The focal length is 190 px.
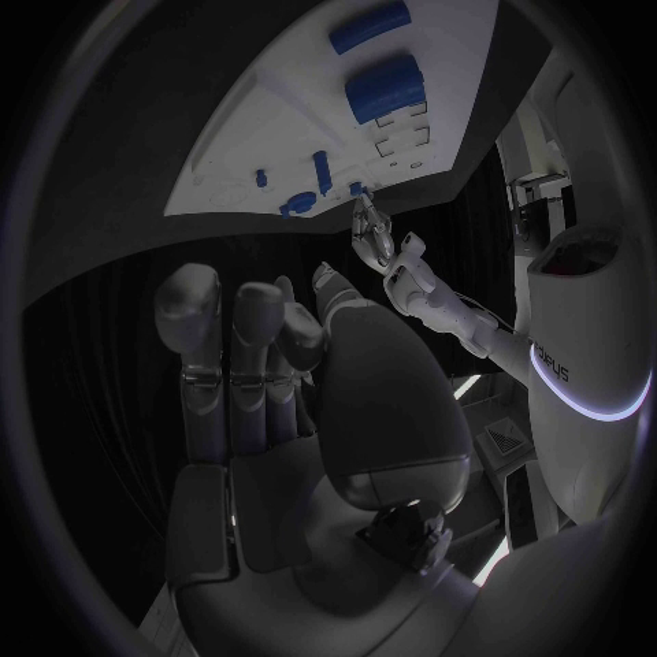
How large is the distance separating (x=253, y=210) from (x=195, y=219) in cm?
11.5

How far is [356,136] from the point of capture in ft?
0.588

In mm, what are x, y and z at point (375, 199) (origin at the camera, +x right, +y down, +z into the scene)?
(145, -292, 461)

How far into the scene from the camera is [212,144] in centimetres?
11.2

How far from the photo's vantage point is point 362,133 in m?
0.175

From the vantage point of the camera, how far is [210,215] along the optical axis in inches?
10.85

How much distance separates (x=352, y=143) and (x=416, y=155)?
0.124 meters

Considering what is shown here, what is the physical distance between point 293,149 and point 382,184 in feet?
0.851

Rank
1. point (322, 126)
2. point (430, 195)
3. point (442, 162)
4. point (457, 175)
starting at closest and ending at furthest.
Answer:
point (322, 126)
point (442, 162)
point (457, 175)
point (430, 195)

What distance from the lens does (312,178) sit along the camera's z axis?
257mm

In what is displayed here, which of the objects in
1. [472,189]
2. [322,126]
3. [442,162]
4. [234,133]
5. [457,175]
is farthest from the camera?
[472,189]

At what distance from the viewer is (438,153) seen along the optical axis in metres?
0.229

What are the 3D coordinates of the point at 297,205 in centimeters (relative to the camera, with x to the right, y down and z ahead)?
(-5.3, -19.5, 33.5)

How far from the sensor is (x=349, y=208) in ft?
1.735

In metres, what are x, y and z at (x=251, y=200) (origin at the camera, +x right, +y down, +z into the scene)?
(-0.128, -0.179, 0.279)

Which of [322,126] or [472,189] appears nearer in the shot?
[322,126]

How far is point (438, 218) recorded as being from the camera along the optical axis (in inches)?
45.01

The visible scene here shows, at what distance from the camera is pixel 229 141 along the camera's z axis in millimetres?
119

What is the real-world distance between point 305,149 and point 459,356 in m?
1.639

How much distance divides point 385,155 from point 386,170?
9.8 cm

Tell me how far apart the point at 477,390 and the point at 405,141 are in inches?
109.76

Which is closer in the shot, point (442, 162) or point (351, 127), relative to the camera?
point (351, 127)

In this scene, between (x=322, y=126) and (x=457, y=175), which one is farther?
(x=457, y=175)
